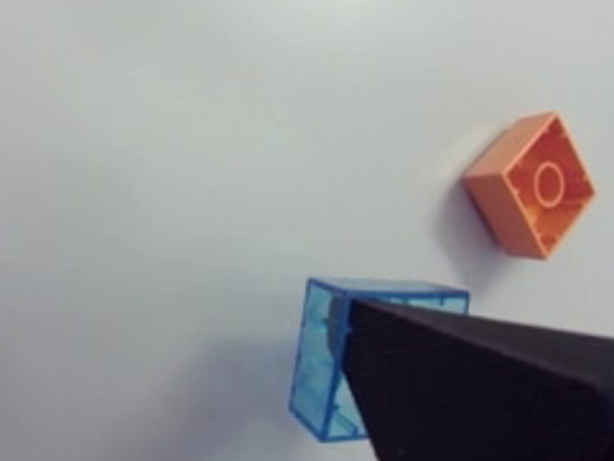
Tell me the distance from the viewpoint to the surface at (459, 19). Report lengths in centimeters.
17.7cm
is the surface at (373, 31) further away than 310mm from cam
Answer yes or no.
no
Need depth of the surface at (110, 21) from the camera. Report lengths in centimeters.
13.7cm
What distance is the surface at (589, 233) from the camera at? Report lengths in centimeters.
20.2cm
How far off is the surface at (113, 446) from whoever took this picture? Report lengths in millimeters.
144mm
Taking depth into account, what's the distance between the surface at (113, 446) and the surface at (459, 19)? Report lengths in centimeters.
16.6cm
